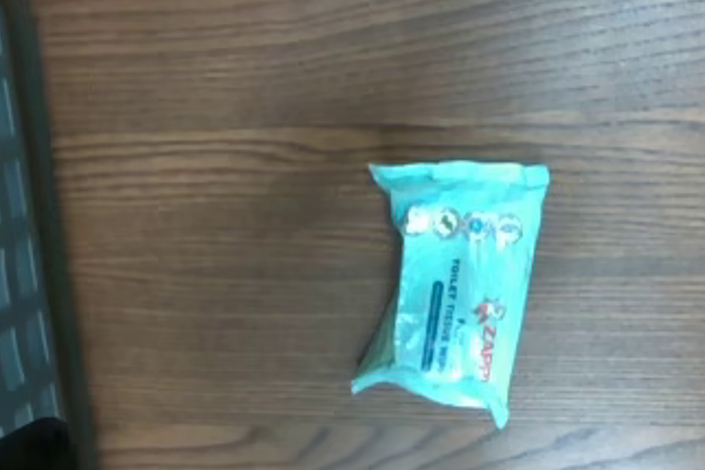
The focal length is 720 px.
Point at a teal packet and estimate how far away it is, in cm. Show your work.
Pixel: (466, 205)
Endpoints: (439, 404), (461, 161)
Apparent span = √((461 - 439)² + (404 - 161)²) = 244 px
True span ≈ 11.9 cm
Distance from the camera = focal length · true span / apparent span = 720 · 11.9 / 244 = 35.1 cm
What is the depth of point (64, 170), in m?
0.370
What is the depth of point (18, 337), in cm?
31.8
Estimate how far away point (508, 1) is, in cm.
33.7
